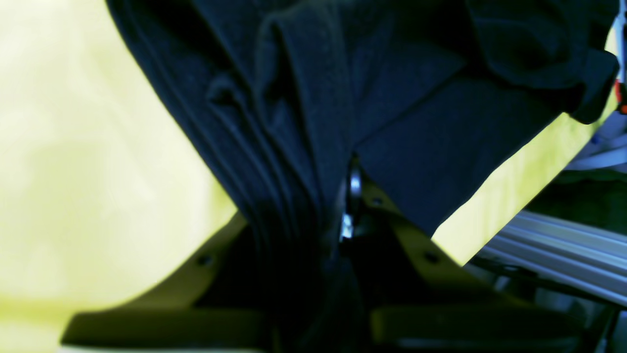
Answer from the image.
<question>Let me know the depth of the pale metal rail @ [563, 255].</question>
<answer>342 millimetres</answer>
<question>Which is the far one, pixel [89, 133] or pixel [459, 252]?</question>
<answer>Pixel [459, 252]</answer>
<question>How much further from the lens than pixel [177, 163] is pixel [588, 215]?</question>
<answer>919 millimetres</answer>
<question>What is the range offset of pixel [602, 272] behind pixel [75, 266]?</question>
<answer>199 millimetres</answer>
<question>Judging from the image, how far is pixel [588, 215] from the pale metal rail @ [563, 255]?</question>
<answer>1034 millimetres</answer>
<question>Estimate the distance that separates pixel [89, 133] and pixel [177, 163].</question>
<answer>34 millimetres</answer>
<question>Tell me how far into the scene pixel [31, 99] sits, measured from the camera.</question>
<answer>96 millimetres</answer>
